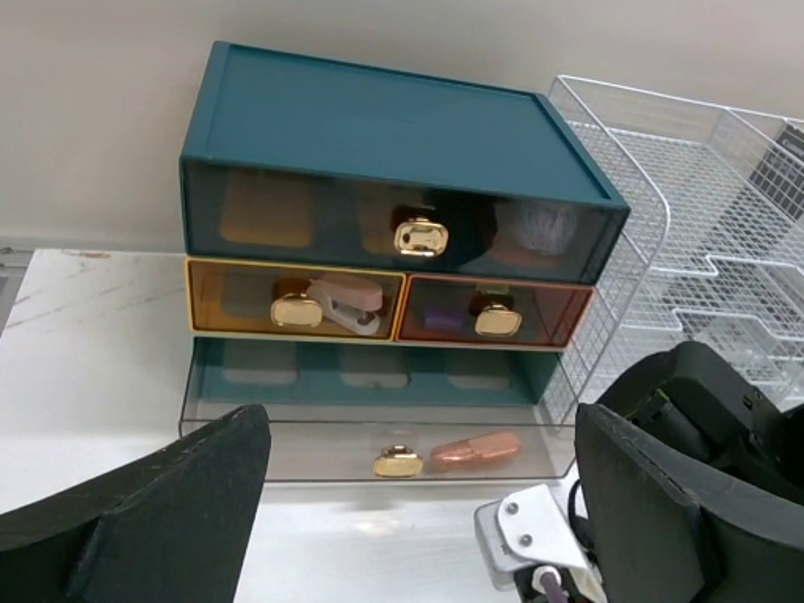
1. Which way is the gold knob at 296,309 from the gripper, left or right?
left
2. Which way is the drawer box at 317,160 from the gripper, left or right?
left
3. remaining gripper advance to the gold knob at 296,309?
23.5 centimeters
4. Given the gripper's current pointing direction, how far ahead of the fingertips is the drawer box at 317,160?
28.1 centimeters
